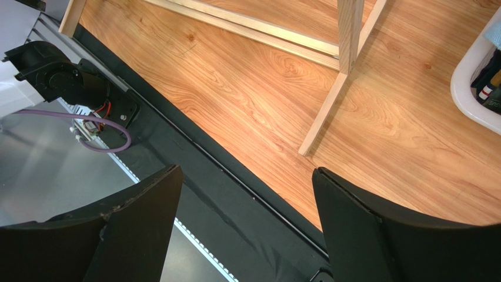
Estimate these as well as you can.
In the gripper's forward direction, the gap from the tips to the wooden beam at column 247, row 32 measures 30 cm.
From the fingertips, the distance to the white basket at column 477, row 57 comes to 24 cm.
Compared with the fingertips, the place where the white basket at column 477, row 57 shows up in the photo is higher.
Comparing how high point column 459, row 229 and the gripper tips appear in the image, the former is lower.
